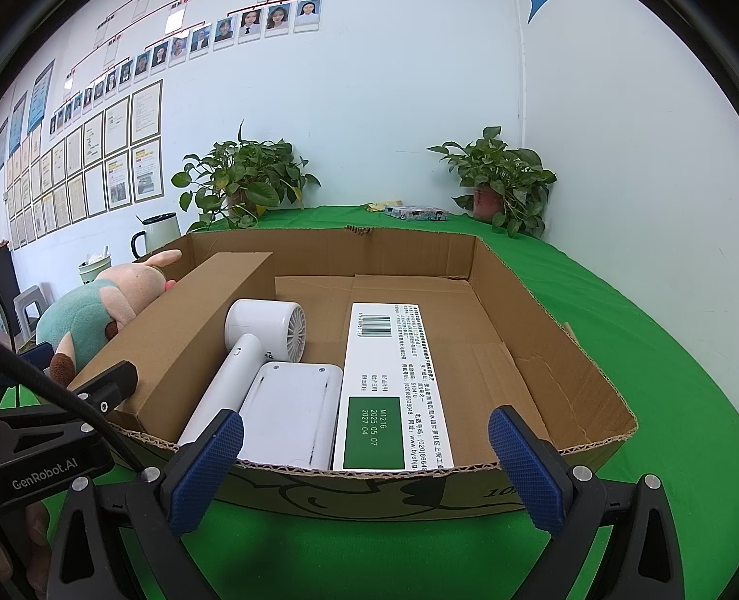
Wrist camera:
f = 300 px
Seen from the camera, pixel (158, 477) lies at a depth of 0.056 m.
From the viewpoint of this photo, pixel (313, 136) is 1.139 m away.
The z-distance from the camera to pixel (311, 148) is 1.164 m.
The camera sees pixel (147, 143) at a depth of 1.083 m.
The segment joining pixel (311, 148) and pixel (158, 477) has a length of 1.332 m.
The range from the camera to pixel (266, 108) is 1.101 m.
